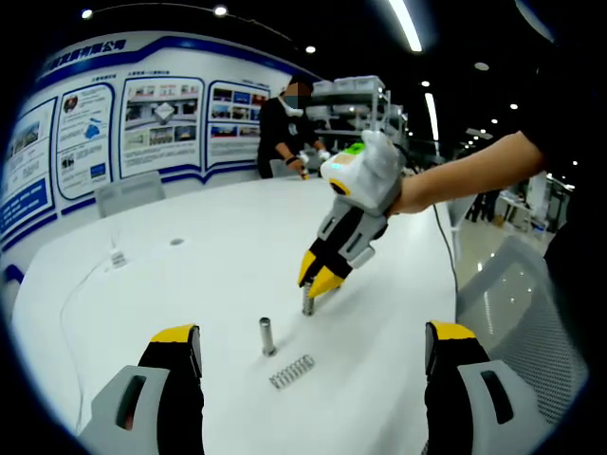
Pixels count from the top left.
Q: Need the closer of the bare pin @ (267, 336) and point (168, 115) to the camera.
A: the bare pin @ (267, 336)
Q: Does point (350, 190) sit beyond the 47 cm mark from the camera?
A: no
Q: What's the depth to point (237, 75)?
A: approx. 179.6 cm
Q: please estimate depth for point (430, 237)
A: approx. 56.4 cm
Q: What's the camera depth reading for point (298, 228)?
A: approx. 56.5 cm
